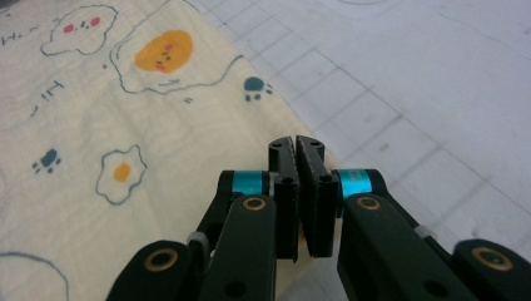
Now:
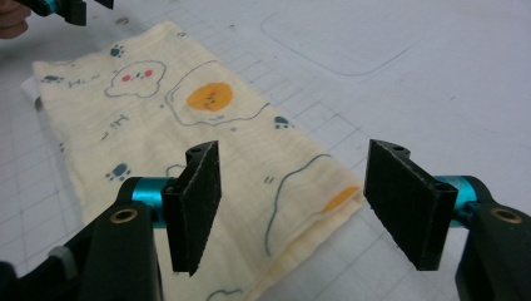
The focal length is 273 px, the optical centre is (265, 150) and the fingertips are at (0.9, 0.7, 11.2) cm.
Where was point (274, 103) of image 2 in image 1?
[252, 54]
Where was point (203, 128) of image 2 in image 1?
[151, 97]
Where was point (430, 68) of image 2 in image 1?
out of view
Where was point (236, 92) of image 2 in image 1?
[197, 43]
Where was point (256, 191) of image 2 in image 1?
[210, 194]
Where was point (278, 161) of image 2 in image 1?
[245, 153]
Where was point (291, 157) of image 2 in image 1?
[262, 146]
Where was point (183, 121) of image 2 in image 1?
[128, 87]
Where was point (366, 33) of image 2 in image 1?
out of view
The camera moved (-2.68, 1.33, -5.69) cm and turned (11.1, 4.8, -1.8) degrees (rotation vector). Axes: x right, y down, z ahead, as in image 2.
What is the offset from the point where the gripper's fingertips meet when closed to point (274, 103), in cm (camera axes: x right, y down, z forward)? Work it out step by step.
In image 1: (252, 54)
Lens distortion: small
Corrected for the turn = (252, 54) rotated by (-11.1, -4.8, 1.8) degrees = (232, 109)
Shift in x = 232 − 274 = -42 px
Pixels from centre = 232 − 265 = -33 px
Depth = (focal length × move right − pixels from centre × move ahead) ÷ shift = (273 × (-2.68) − (-33) × (-5.69)) ÷ (-42) = (-731.64 − 187.77) ÷ (-42) = -919.41 ÷ (-42) = 21.9 cm
Right of the camera = (x − centre x) × depth ÷ focal length = (274 − 265) × 21.9 ÷ 273 = 0.7 cm
Down from the camera = (y − centre y) × depth ÷ focal length = (103 − 150) × 21.9 ÷ 273 = -3.8 cm
From the fingertips = (right, down, depth) − fingertips = (0.7, -3.8, 21.9) − (0.9, 0.7, 11.2) = (-0.2, -4.5, 10.7) cm
If I closed now, would that point be between the fingertips? no
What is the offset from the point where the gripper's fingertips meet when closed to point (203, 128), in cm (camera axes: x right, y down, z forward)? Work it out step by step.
In image 1: (151, 97)
Lens distortion: small
Corrected for the turn = (151, 97) rotated by (-11.1, -4.8, 1.8) degrees = (127, 146)
Shift in x = 127 − 203 = -76 px
Pixels from centre = 127 − 265 = -138 px
Depth = (focal length × move right − pixels from centre × move ahead) ÷ shift = (273 × (-2.68) − (-138) × (-5.69)) ÷ (-76) = (-731.64 − 785.22) ÷ (-76) = -1516.86 ÷ (-76) = 20.0 cm
Right of the camera = (x − centre x) × depth ÷ focal length = (203 − 265) × 20.0 ÷ 273 = -4.5 cm
Down from the camera = (y − centre y) × depth ÷ focal length = (128 − 150) × 20.0 ÷ 273 = -1.6 cm
From the fingertips = (right, down, depth) − fingertips = (-4.5, -1.6, 20.0) − (0.9, 0.7, 11.2) = (-5.4, -2.3, 8.8) cm
If I closed now, would that point be between the fingertips? no
